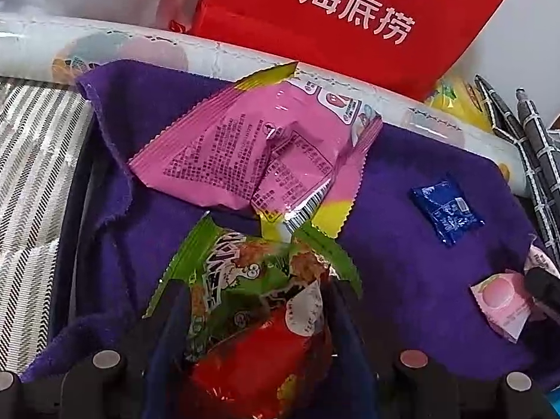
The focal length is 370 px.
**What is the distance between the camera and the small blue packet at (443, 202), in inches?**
about 9.9 in

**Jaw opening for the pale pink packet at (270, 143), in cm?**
about 9.3 cm

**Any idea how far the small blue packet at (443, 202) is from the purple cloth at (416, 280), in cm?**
about 7.6 cm

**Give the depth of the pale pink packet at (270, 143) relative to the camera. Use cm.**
about 15.7 cm

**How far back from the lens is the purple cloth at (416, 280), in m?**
about 0.208 m

